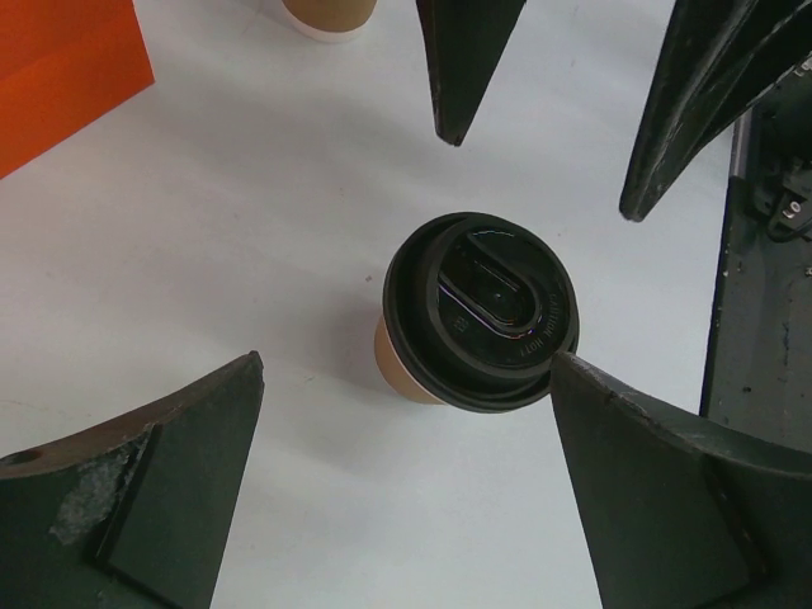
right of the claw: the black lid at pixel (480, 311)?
Yes.

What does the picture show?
It shows dark gripper fingers around a black-lidded cup on a pale surface.

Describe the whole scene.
A paper cup with a black plastic lid stands on a pale surface, seen from above between dark gripper fingers. An orange object fills the top left corner, and part of another light brown item shows at the top edge. Along the right side, the surface ends and a darker area is visible.

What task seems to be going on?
The gripper seems to be reaching for a lidded cup, perhaps to pick it up.

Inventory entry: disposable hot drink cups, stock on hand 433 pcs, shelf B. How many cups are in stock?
There are 433 pcs in stock.

